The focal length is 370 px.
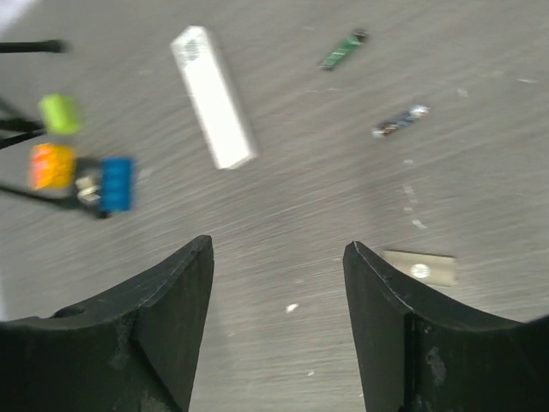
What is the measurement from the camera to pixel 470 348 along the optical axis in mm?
49

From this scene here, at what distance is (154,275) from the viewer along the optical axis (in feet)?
0.344

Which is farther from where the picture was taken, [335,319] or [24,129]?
[24,129]

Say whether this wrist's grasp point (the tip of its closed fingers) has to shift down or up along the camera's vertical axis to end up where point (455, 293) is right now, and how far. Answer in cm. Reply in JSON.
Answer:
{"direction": "down", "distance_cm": 5.0}

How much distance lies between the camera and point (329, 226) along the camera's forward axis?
0.331m

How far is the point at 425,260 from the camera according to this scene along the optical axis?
0.941 ft

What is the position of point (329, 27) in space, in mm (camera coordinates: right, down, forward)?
(49, -158, 325)

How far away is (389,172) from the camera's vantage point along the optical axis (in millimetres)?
301

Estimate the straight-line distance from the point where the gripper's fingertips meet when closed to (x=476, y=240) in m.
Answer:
0.191

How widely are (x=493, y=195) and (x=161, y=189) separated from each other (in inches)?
13.47

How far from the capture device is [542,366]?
0.132 feet

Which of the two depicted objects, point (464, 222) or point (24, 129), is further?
point (24, 129)

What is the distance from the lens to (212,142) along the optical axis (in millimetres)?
371

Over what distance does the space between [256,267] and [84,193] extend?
275 millimetres

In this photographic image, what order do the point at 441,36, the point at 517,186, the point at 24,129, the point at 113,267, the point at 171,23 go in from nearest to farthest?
the point at 517,186 → the point at 441,36 → the point at 171,23 → the point at 113,267 → the point at 24,129

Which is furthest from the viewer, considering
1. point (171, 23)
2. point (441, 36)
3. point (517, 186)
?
point (171, 23)

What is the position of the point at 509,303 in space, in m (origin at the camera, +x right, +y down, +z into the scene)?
(0.169, 0.070, 0.259)

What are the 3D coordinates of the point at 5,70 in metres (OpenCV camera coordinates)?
(-0.448, -0.225, 0.626)

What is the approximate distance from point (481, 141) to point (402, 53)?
9.3cm

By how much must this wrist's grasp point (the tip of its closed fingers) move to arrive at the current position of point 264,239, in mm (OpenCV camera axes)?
(-11, 15, 218)

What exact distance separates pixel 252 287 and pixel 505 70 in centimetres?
28.5

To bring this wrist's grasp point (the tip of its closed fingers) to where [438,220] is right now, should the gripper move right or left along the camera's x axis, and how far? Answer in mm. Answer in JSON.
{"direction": "right", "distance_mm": 126}

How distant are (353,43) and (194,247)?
254 millimetres

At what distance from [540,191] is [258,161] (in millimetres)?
235

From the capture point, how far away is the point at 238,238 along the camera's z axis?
1.260 feet

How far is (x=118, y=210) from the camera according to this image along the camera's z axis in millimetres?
459

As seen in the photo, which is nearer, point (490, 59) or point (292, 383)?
point (490, 59)
